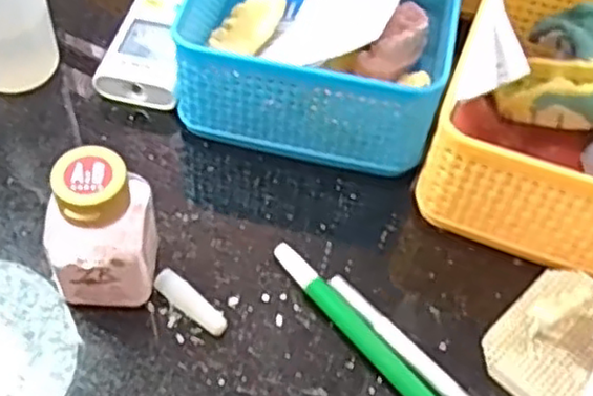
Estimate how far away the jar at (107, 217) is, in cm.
31.0
